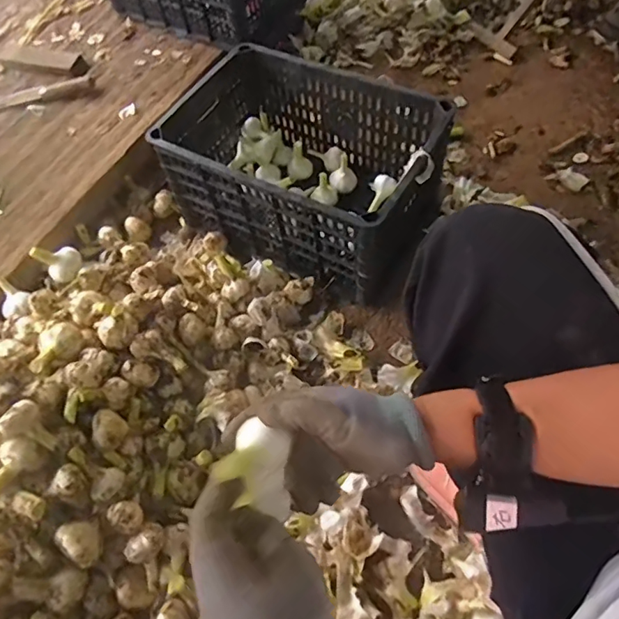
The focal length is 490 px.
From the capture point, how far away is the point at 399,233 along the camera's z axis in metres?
0.758

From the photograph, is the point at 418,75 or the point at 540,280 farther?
the point at 418,75

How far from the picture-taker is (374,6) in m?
1.251

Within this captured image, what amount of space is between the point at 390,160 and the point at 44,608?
2.982 ft

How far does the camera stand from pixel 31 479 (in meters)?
0.650

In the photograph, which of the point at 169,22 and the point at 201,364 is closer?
the point at 201,364

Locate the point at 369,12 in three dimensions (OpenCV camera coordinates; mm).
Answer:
(156, -769, 1255)

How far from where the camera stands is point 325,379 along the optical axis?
32.11 inches

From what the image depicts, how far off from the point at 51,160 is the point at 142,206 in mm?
207

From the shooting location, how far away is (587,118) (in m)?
1.074

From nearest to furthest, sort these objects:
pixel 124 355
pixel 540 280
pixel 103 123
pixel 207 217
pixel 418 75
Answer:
pixel 540 280, pixel 124 355, pixel 207 217, pixel 103 123, pixel 418 75

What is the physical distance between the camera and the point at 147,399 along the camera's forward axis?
0.751 meters

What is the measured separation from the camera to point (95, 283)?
2.768ft

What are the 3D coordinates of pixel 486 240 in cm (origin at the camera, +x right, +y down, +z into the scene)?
(15.5, -6.1, 42.6)

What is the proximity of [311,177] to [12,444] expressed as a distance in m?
0.692

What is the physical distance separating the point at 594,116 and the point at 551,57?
0.219 metres

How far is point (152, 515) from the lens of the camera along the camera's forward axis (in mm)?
690

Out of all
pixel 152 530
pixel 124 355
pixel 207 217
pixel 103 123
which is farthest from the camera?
pixel 103 123

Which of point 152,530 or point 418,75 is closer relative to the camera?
point 152,530

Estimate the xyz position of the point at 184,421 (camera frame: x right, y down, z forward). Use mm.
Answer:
(-189, 169, 734)

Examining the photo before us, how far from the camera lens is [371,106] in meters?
0.877

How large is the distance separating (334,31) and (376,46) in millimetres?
119

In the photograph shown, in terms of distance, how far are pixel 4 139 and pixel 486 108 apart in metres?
1.082
